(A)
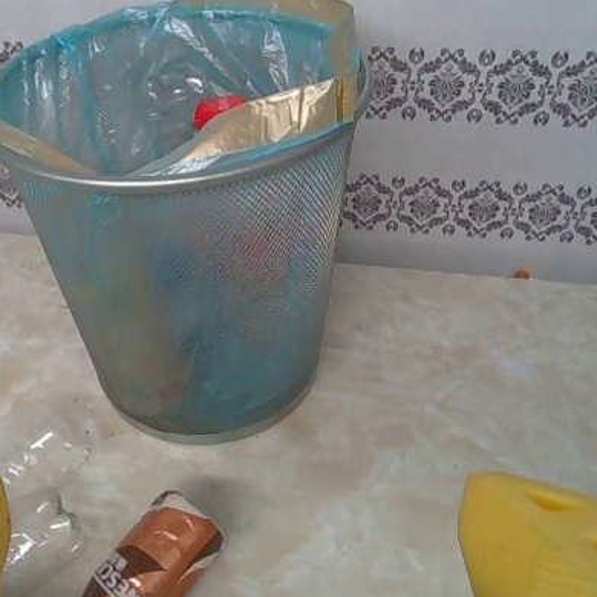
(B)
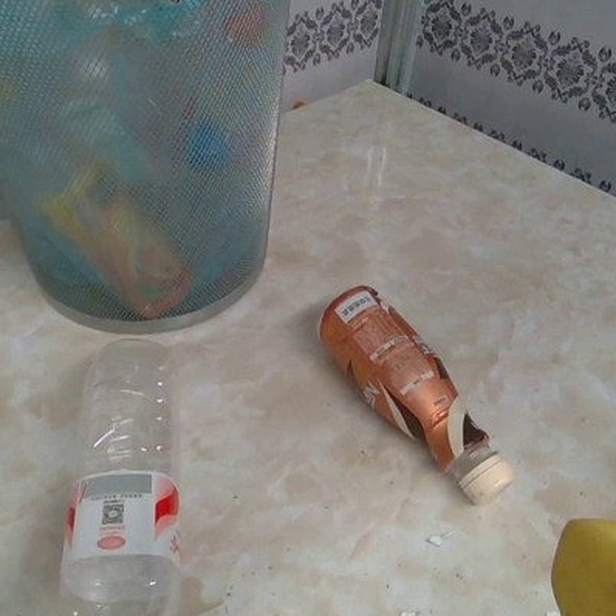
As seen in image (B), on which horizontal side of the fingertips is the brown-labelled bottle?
Right
